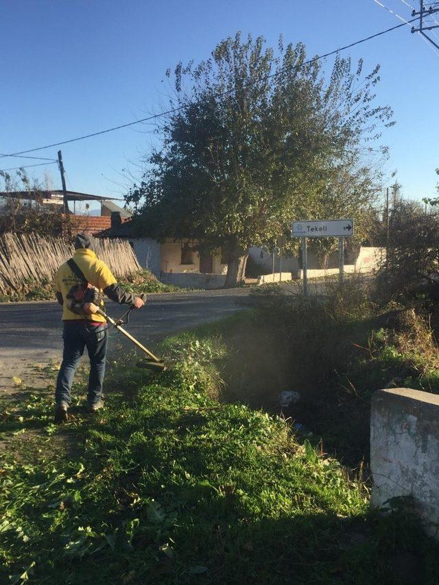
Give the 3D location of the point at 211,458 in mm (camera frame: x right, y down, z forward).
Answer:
(-59, 1239, 3980)

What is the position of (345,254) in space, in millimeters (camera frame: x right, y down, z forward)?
(7637, -2310, 32438)

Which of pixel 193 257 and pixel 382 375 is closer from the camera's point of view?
pixel 382 375

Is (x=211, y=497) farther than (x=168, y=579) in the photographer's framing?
Yes

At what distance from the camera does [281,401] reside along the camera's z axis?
7.70 metres

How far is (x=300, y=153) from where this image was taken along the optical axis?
2306 centimetres

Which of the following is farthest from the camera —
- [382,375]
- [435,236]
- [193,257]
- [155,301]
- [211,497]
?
[193,257]

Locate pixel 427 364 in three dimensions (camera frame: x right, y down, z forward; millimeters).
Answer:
(2898, 1007, 7441)

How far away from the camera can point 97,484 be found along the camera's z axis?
3.72 metres

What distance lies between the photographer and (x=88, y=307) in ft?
16.1

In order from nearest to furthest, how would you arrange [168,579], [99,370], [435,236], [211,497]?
[168,579] → [211,497] → [99,370] → [435,236]

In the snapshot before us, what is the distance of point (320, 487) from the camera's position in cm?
371

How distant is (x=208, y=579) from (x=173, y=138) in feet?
73.5

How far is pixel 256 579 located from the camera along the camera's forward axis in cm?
277

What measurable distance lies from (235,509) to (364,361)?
16.5 feet

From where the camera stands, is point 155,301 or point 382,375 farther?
point 155,301

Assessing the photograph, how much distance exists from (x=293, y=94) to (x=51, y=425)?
21.3 meters

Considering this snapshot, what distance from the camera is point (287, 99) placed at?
2306cm

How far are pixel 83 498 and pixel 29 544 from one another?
51 centimetres

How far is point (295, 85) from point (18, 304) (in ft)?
50.3

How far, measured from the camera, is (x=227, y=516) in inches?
128

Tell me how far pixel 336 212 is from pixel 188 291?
10.6 meters

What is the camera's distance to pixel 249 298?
10383 millimetres
